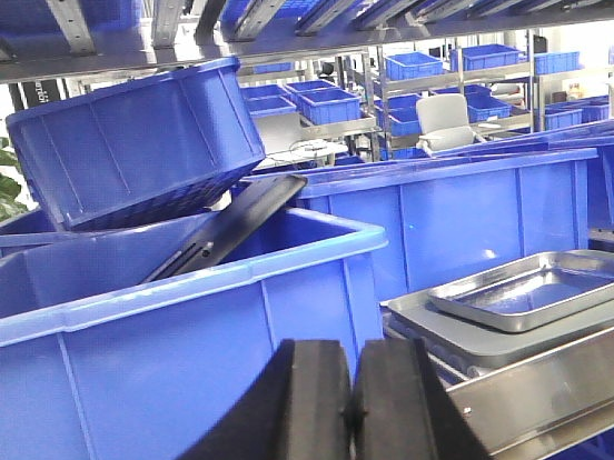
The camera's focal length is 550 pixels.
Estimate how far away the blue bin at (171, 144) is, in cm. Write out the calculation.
True size ≈ 33.7 cm
Edges: (27, 181), (252, 124)
Size in pixels = sqrt((252 - 27)^2 + (181 - 124)^2) = 232 px
Distance = focal length * true size / size in pixels = 550 * 33.7 / 232 = 79.9 cm
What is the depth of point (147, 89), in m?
0.84
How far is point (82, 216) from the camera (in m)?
0.80
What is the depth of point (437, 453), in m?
0.08
